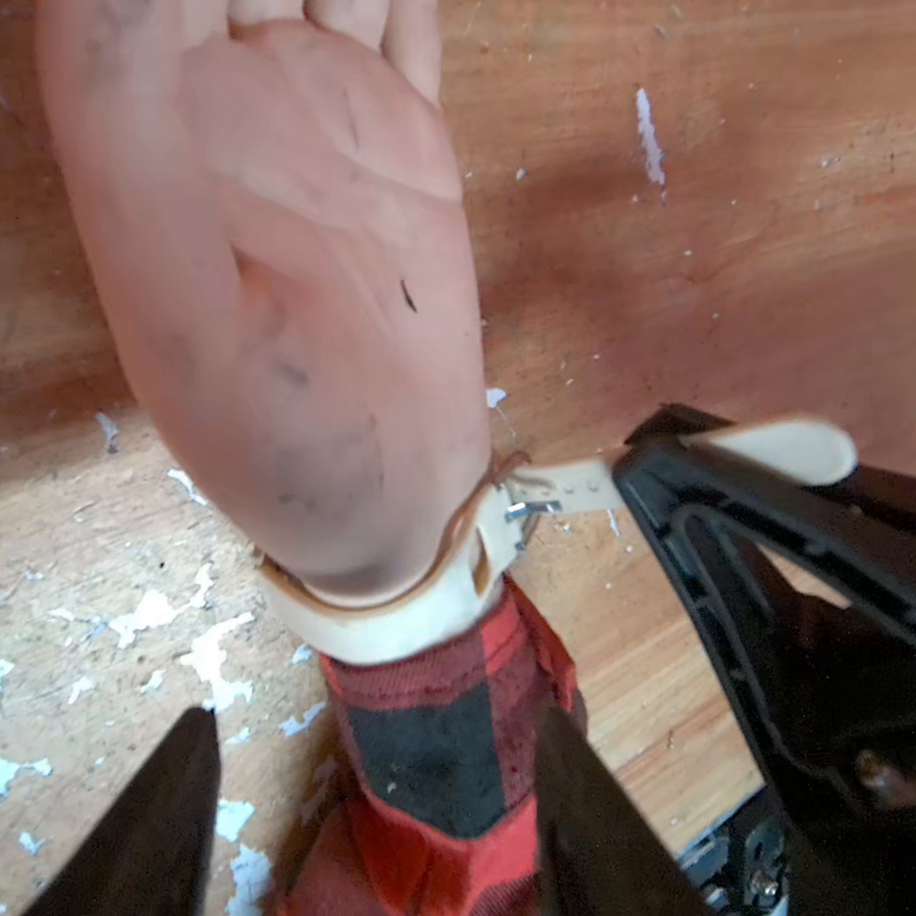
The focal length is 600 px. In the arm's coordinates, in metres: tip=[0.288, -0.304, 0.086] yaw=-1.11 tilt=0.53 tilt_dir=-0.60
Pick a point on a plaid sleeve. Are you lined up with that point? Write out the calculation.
Plaid sleeve: at (388, 895)
Spot straight below the gripper: (250, 550)
Error right in the image ≈ 0.024 m
Error up in the image ≈ -0.088 m
Image right, in the arm's axes = (cos(yaw), sin(yaw)) = (cos(-1.11), sin(-1.11)) = (0.445, -0.896)
Image up, in the arm's axes = (-sin(yaw), cos(yaw)) = (0.896, 0.445)
Move = error right × image right + error up × image up = 0.024 × (0.445, -0.896) + (-0.088) × (0.896, 0.445) = (-0.068, -0.061) m
Goal = tip + move = (0.288, -0.304) + (-0.068, -0.061) = (0.220, -0.365) m
Distance to move = √((-0.068)² + (-0.061)²) = 0.091 m
Lined up (within 0.02 m)? 0.091 ≥ 0.02, so no
